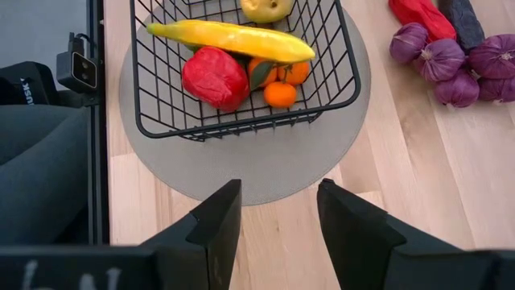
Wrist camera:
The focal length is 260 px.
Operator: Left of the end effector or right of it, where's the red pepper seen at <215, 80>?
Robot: left
